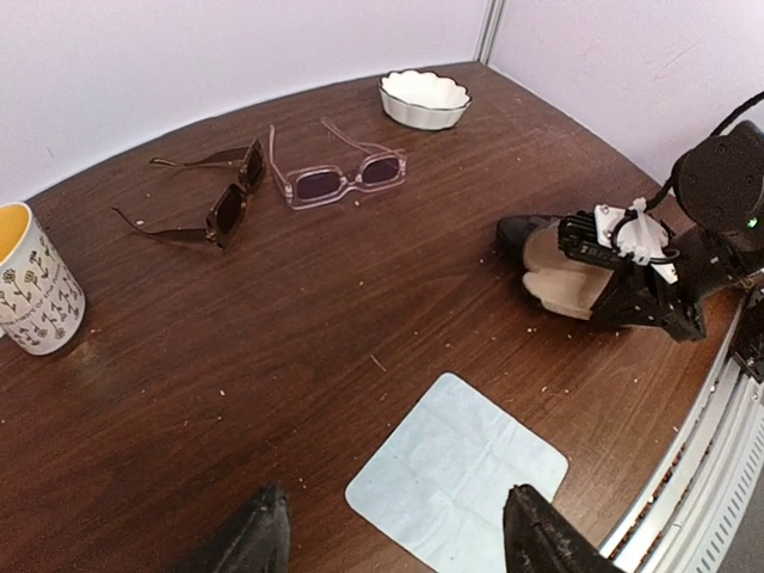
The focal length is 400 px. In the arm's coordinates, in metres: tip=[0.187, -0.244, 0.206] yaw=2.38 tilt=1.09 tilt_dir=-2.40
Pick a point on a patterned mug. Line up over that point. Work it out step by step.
Patterned mug: at (41, 295)
Where the gripper would land: (360, 542)
Gap right in the image ≈ -0.278 m
Gap up in the image ≈ 0.134 m
Image right, in the arm's axes = (cos(yaw), sin(yaw)) = (cos(2.38), sin(2.38)) = (-0.724, 0.690)
Image up, in the arm's axes = (-sin(yaw), cos(yaw)) = (-0.690, -0.724)
Move = gap right × image right + gap up × image up = -0.278 × (-0.724, 0.690) + 0.134 × (-0.690, -0.724) = (0.109, -0.289) m
New position = tip + move = (0.187, -0.244) + (0.109, -0.289) = (0.296, -0.533) m
Distance to move = √(0.109² + (-0.289)²) = 0.309 m
Lined up to begin with (within 0.02 m)? 0.309 ≥ 0.02, so no
